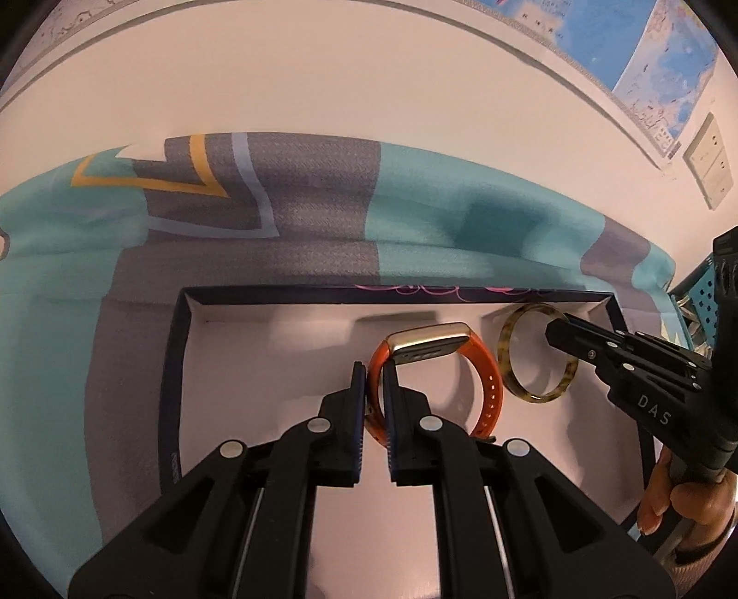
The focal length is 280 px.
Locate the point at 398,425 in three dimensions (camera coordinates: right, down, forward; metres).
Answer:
(0.008, 0.037, 0.076)

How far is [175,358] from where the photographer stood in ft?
0.30

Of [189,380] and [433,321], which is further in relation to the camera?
[433,321]

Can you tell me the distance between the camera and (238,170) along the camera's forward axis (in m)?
0.15

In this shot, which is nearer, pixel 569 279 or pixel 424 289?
pixel 424 289

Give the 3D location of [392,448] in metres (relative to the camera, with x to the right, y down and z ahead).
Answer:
(0.006, 0.041, 0.069)

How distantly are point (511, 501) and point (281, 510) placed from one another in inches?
2.03

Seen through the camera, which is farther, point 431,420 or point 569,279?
point 569,279

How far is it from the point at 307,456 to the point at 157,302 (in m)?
0.12

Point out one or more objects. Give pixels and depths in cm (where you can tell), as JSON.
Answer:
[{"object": "blue perforated basket", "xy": [697, 286]}, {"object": "shallow dark-rimmed box", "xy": [178, 369], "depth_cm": 9.4}, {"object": "orange band watch", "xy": [480, 369]}, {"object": "tortoiseshell bangle", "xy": [508, 369]}, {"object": "wall socket", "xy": [711, 161]}]

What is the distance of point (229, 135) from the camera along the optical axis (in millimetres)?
138

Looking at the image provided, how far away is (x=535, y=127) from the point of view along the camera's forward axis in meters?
0.15

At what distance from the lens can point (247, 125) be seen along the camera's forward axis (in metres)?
0.14

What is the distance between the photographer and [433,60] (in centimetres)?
11.8

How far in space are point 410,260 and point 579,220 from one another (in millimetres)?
190

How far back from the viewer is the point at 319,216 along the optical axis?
0.19 meters

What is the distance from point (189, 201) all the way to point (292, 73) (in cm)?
10.9

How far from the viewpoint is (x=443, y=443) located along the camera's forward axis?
65 mm
